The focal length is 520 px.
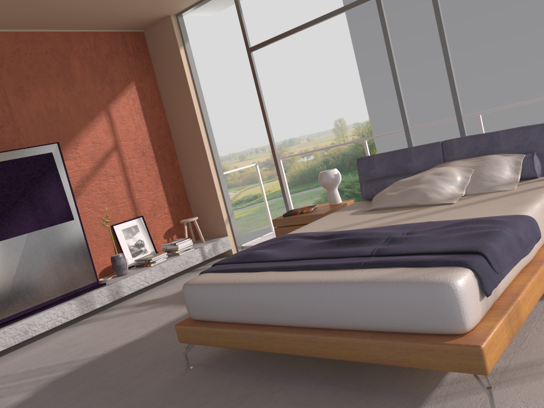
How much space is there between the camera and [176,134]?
698 centimetres

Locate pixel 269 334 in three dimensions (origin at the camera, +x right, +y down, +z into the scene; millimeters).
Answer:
(-13, 704, 2824)

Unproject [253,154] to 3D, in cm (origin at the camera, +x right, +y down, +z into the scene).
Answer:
(-84, -226, 2385)

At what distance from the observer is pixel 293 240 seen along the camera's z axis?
3.61m

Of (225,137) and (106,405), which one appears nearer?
(106,405)

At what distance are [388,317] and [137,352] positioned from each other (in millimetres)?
2317

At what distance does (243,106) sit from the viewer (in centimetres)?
2362

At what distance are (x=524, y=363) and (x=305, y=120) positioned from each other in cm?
2217

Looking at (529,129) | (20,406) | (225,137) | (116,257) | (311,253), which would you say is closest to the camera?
(311,253)

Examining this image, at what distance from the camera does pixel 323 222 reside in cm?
425

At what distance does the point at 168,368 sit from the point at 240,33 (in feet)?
71.3

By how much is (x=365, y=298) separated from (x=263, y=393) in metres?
0.85

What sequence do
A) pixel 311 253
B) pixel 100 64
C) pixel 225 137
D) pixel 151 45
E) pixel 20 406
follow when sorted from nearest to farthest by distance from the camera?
1. pixel 311 253
2. pixel 20 406
3. pixel 100 64
4. pixel 151 45
5. pixel 225 137

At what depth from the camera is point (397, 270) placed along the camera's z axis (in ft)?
8.04

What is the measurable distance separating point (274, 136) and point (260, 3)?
595cm

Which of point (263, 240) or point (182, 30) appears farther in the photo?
point (263, 240)

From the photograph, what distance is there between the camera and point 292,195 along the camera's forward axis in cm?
2429

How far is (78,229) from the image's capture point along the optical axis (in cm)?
542

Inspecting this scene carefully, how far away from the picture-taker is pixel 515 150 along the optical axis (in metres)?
4.05

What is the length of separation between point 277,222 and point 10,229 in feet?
8.35

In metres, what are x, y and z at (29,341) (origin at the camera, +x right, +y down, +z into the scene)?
(-2.37, 1.35, 5.07)

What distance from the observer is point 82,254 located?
5400 millimetres

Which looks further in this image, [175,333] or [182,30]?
[182,30]
